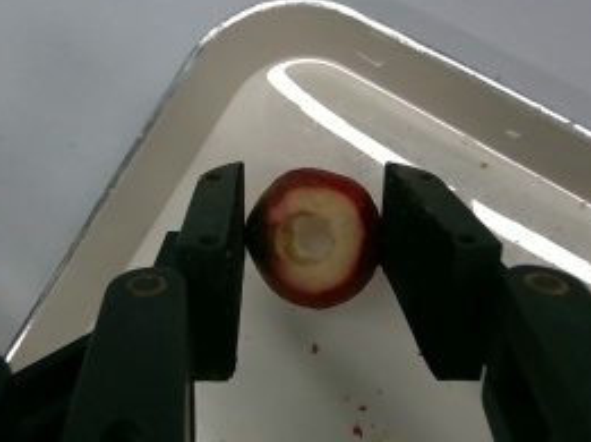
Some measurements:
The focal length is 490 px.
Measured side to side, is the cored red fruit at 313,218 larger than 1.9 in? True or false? False
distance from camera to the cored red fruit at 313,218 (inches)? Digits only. 3.3
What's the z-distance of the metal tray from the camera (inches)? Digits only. 5.1
